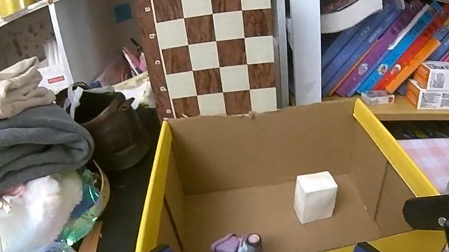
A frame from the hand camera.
**Direction check: does moving the small purple toy car to the white cube at (315, 197) mean going left or right in the image?**
right

**The white cube at (315, 197) is where the chessboard at (214, 46) has to end up. Which way does it move, left or right?**
right

**Would the white cube at (315, 197) turn out too wide for fingers spreading to 4 inches? (Y/N)**
N

**Is the small purple toy car to the right of the box at (383, 133) or to the left of it, in the image?**
left

**To be placed on the small purple toy car, does the white cube at (315, 197) have to go down or up in the frame?**
down

**Toward the chessboard at (214, 46), does the white cube at (315, 197) need to move up or down in the image?**
up

**In this photo, would you say the box at (383, 133) is down or up from the small purple toy car?**
up

